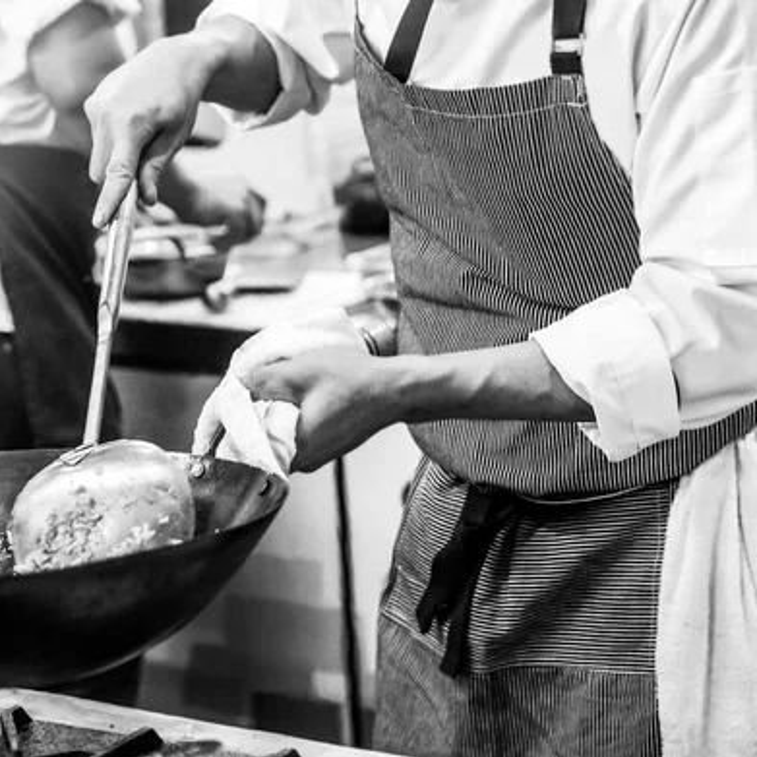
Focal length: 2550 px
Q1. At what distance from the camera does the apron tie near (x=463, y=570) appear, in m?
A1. Somewhere near 2.15 meters.

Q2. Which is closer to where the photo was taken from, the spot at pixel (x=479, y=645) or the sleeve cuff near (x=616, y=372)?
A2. The sleeve cuff near (x=616, y=372) is closest.

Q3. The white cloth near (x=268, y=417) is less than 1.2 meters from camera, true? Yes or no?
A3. no

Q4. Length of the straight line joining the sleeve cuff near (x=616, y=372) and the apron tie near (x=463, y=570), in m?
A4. The distance is about 0.38 meters.

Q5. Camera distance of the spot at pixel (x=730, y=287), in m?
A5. 1.83 meters.

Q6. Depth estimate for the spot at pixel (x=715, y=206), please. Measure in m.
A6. Estimated at 1.81 meters.

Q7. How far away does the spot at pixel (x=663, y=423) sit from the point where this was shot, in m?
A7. Looks like 1.84 meters.

